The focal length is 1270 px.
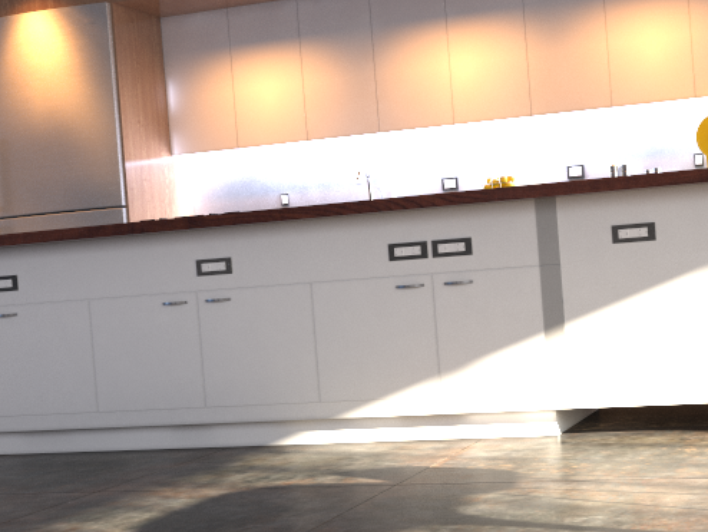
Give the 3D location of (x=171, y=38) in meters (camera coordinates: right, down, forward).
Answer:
(-1.17, -1.48, 8.41)

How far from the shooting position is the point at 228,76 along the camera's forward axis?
27.1 ft

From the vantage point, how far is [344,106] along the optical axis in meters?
7.95

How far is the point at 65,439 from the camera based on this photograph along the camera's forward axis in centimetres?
568

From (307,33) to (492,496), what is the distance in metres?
4.90

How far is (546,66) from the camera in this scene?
745 centimetres

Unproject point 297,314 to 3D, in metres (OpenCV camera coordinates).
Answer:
(-0.23, 0.20, 5.18)

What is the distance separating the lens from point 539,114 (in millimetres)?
7475

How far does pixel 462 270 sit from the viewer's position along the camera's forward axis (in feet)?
16.1

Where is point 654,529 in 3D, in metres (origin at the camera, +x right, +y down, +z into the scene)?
(0.73, 0.64, 3.04)

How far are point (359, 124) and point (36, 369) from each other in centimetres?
297

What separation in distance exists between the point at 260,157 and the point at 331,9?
111 cm

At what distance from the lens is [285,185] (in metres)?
8.38

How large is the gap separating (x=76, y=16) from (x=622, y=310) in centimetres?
457

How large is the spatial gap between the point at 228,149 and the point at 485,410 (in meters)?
3.88

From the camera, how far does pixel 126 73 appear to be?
26.3ft

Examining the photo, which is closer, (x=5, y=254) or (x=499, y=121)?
(x=5, y=254)

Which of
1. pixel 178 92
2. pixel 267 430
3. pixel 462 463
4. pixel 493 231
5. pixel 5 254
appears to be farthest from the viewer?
pixel 178 92

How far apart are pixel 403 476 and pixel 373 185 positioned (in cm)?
414

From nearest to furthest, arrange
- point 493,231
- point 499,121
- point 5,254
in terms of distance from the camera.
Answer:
point 493,231 → point 5,254 → point 499,121

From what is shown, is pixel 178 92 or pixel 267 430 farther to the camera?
pixel 178 92

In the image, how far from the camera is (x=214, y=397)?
210 inches

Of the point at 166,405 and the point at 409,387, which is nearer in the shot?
the point at 409,387
